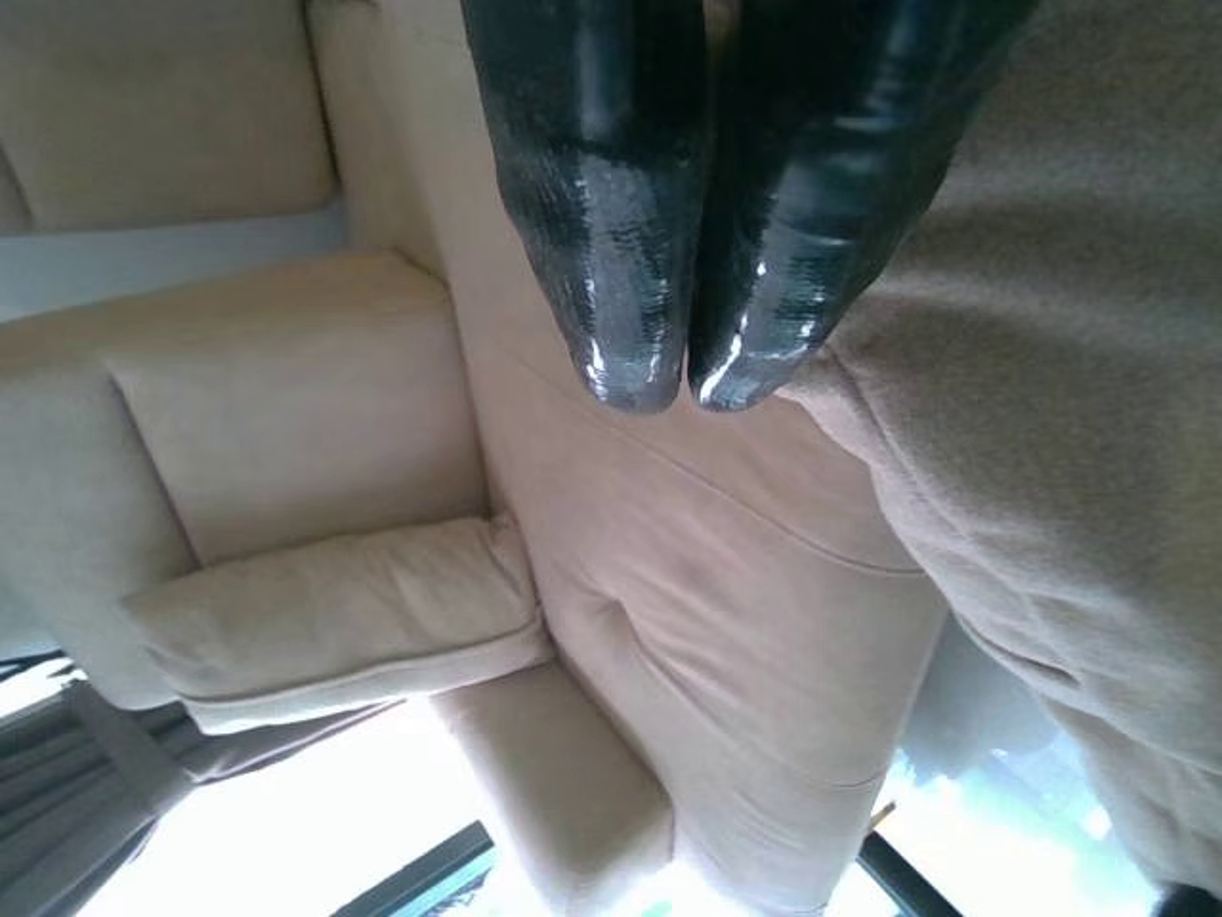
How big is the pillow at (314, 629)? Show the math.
Actual size ≈ 46.1 cm
Opposite edges: (156, 662), (531, 584)
Size in pixels = sqrt((531 - 156)^2 + (662 - 584)^2) = 383 px
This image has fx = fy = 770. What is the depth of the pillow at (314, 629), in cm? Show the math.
Depth = focal length * actual size / size in pixels = 770 * 46.1 / 383 = 92.7 cm
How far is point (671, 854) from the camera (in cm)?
98.3
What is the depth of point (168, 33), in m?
0.89
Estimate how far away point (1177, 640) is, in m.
0.12
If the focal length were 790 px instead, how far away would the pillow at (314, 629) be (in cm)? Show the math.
Depth = focal length * actual size / size in pixels = 790 * 46.1 / 383 = 95.1 cm
